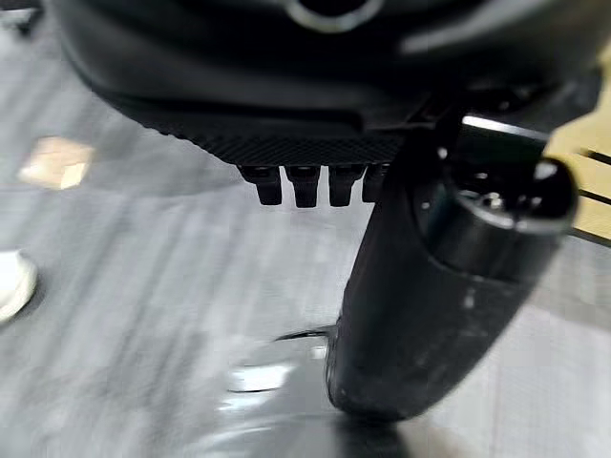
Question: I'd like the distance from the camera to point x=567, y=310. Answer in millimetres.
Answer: 671 mm.

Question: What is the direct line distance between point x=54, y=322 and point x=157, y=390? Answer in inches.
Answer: 10.1 in.

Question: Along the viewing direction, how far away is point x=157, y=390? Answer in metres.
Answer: 0.557 m.

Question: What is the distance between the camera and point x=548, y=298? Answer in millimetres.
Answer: 676 mm.

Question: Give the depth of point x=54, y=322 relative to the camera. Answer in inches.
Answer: 22.9 in.

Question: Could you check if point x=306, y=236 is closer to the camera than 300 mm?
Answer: No.

